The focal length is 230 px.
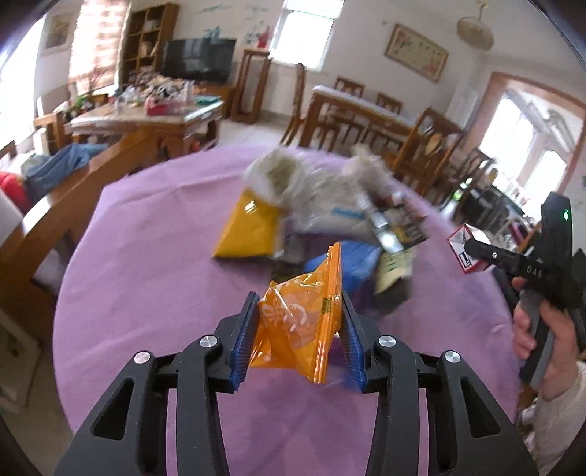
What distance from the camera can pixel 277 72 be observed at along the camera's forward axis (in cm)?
256.1

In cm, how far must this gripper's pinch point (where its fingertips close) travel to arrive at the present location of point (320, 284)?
2.7

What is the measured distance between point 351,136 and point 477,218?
2.138 metres

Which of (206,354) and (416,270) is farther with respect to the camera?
(416,270)

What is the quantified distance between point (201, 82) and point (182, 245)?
3.507 metres

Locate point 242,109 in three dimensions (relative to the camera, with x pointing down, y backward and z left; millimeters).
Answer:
(-1961, -2770, 731)

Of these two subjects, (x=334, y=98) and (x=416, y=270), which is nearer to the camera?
(x=416, y=270)

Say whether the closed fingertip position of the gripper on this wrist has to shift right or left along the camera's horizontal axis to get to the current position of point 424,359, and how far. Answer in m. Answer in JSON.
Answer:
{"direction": "right", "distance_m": 0.052}

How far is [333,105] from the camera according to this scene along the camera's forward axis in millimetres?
1593

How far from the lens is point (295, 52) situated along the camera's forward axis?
7.814 feet

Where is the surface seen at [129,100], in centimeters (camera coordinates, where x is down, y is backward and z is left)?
(-142.1, -142.0, 160.6)

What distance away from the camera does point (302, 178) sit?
20.6cm

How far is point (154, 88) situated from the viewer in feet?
4.792

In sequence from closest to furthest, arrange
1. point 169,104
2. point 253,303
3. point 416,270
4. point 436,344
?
point 253,303, point 436,344, point 416,270, point 169,104

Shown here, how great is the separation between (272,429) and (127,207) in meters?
0.272

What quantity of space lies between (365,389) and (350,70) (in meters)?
3.567

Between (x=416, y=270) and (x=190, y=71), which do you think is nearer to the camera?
(x=416, y=270)

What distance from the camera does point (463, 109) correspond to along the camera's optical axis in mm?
2129

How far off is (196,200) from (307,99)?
3167mm

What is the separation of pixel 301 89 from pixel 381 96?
167.7cm

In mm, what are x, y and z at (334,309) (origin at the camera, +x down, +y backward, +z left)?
(30, -101, -19)

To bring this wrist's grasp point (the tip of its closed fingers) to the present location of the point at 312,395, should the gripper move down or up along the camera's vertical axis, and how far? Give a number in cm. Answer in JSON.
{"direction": "down", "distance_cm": 7.3}

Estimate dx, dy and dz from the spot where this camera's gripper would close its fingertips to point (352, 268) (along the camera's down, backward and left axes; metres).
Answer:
(-0.016, -0.044, -0.047)

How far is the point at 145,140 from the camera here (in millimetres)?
679

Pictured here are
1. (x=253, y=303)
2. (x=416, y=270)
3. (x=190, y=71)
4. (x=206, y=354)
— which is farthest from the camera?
(x=190, y=71)

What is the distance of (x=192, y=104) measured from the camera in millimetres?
1476

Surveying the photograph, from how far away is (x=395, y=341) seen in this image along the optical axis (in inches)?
2.93
